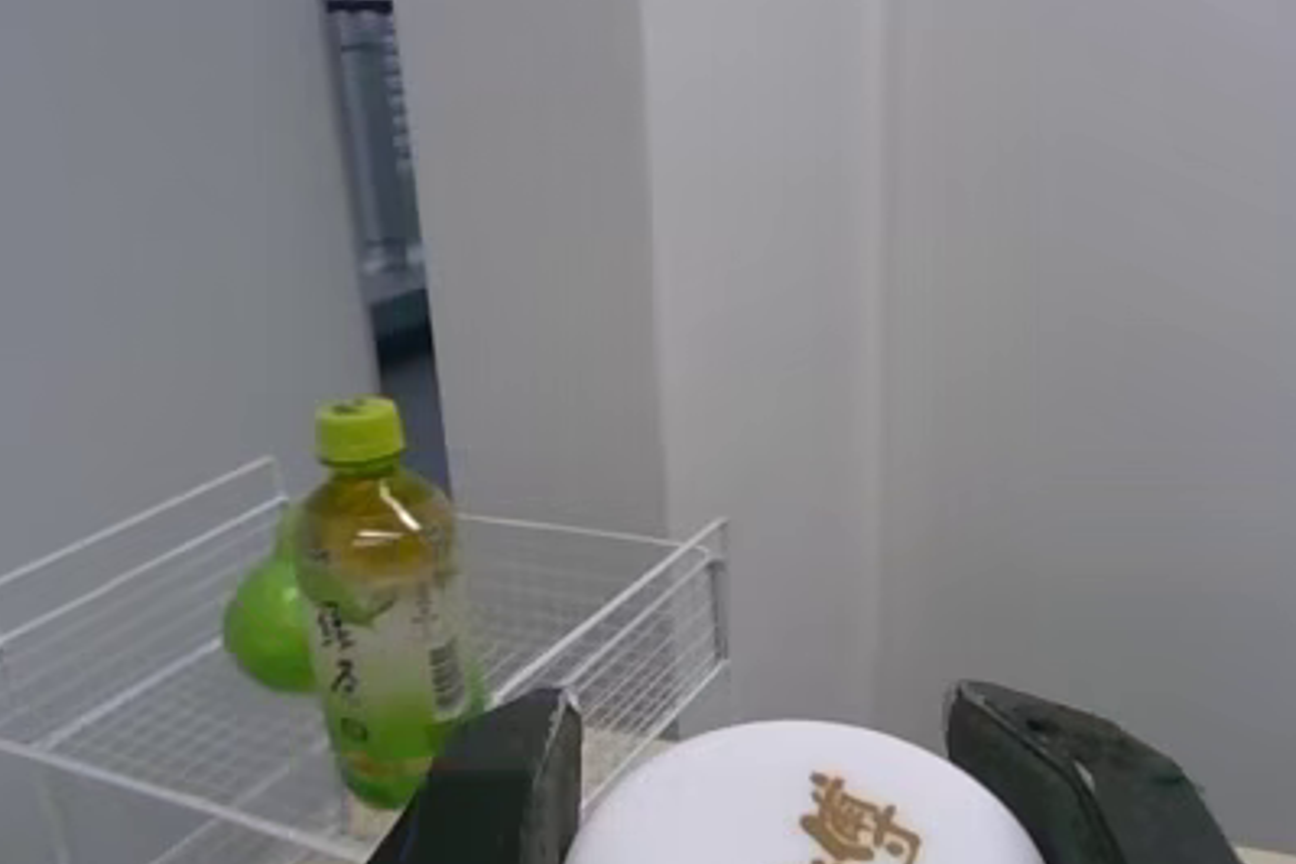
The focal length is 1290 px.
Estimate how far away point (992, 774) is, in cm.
8.8
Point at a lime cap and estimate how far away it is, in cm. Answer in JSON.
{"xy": [362, 423], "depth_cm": 44.8}
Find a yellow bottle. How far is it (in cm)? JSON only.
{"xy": [397, 664], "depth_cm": 46.5}
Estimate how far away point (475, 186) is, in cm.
91.0
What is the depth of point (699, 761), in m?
0.09
